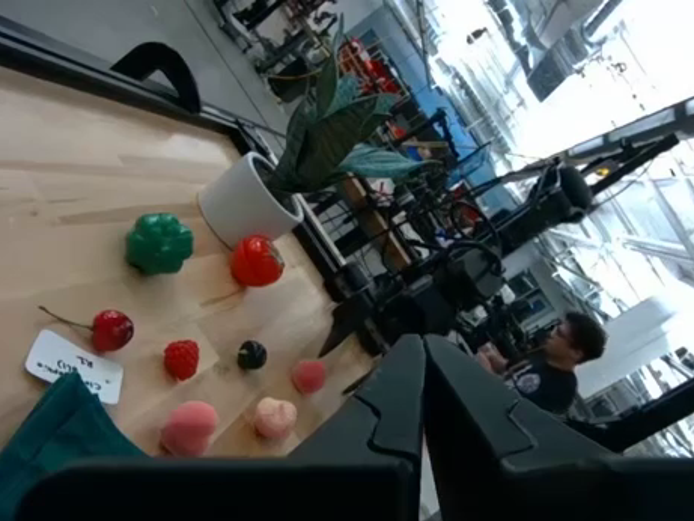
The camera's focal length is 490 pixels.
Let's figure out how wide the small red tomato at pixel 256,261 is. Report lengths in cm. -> Around 5.0 centimetres, I'd say.
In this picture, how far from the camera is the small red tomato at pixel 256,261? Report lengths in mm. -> The camera is 495 millimetres from the small red tomato at pixel 256,261.
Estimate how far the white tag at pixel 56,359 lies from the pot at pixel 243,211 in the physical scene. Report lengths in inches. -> Best guess: 11.1 inches.
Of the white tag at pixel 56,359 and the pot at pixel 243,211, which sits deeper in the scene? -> That's the pot.
